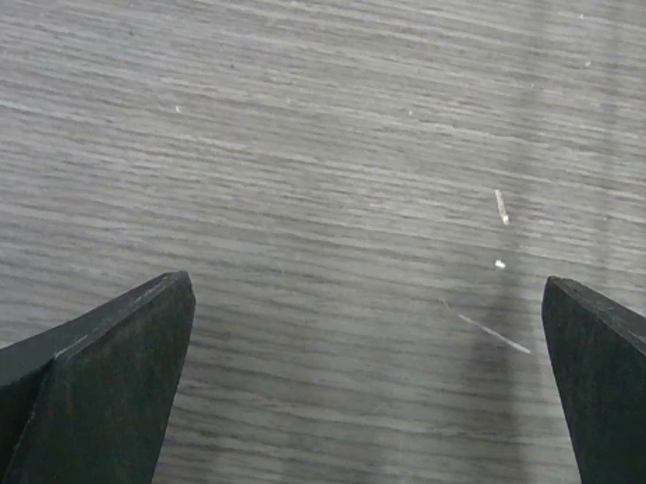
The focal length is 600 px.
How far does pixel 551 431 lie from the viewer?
156 millimetres

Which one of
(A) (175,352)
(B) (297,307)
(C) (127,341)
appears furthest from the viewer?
(B) (297,307)

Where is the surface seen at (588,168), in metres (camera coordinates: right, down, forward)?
(0.083, -0.023, 0.180)

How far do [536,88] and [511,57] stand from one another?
0.013 metres

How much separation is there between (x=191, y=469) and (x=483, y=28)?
15.9 cm

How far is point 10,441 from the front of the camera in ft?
0.266

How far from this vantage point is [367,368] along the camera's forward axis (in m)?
0.160

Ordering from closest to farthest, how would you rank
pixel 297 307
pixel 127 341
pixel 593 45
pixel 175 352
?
1. pixel 127 341
2. pixel 175 352
3. pixel 297 307
4. pixel 593 45

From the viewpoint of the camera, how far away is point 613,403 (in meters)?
0.106

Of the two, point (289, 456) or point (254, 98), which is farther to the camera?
point (254, 98)

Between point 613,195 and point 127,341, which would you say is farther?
point 613,195

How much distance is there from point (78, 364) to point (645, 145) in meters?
0.172

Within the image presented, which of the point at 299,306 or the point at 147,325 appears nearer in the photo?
the point at 147,325

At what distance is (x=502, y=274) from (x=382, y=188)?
0.139 feet

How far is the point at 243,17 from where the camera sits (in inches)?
7.58

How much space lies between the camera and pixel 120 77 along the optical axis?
0.604ft

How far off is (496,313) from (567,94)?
3.09 inches

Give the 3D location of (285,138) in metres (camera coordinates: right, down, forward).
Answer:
(-0.011, -0.031, 0.180)

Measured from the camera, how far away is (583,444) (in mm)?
122

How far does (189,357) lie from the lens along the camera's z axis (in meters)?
0.159

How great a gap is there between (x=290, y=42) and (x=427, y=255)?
0.265 feet

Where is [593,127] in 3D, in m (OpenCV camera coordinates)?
(0.087, -0.037, 0.185)

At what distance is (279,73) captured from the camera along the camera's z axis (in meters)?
0.187
